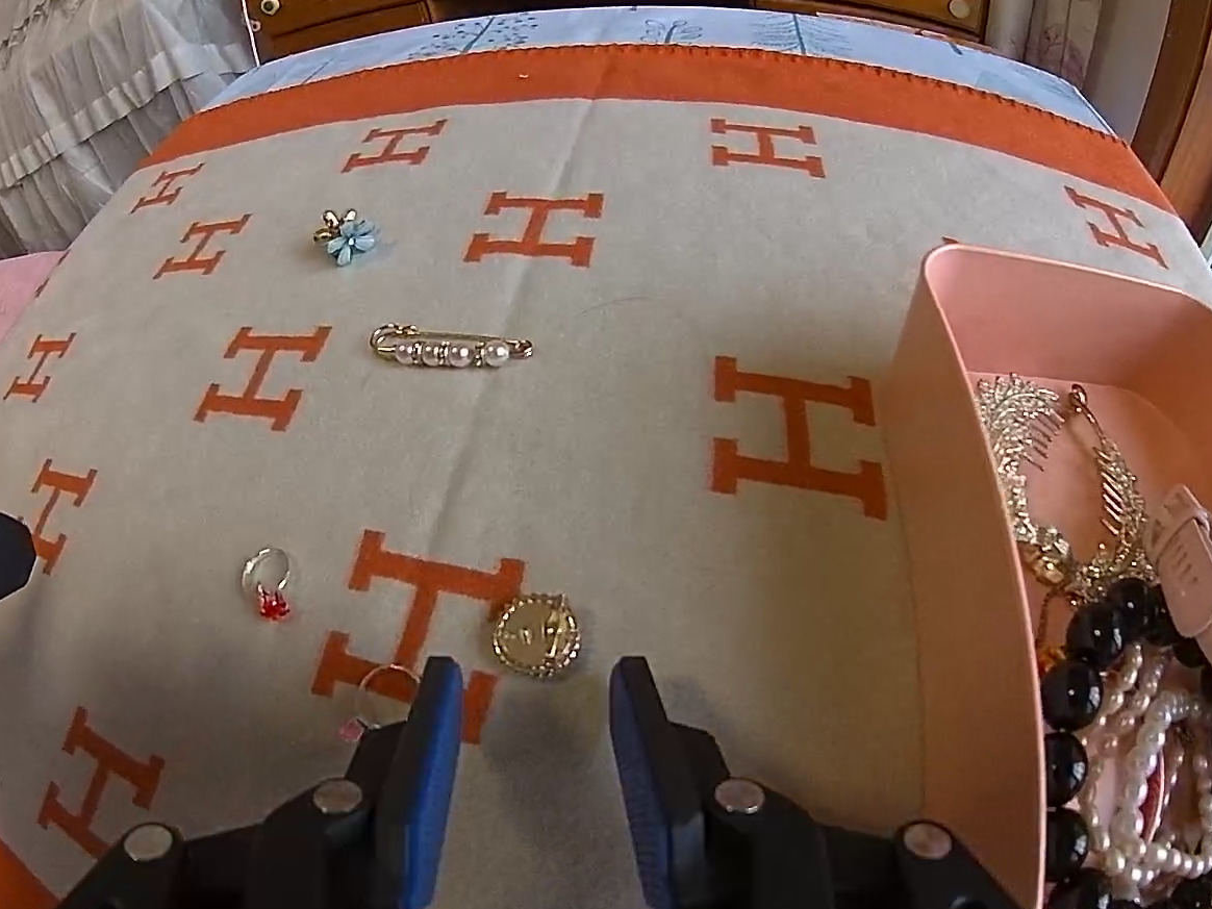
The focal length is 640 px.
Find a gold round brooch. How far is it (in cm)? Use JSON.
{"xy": [538, 635], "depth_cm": 14.2}
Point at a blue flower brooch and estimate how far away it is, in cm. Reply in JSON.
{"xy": [343, 236], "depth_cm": 21.6}
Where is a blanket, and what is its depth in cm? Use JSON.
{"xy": [638, 293], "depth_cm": 18.9}
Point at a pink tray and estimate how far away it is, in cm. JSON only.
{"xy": [929, 457], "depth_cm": 12.1}
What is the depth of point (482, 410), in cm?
17.7
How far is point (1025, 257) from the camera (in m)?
0.114
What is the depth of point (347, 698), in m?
0.144
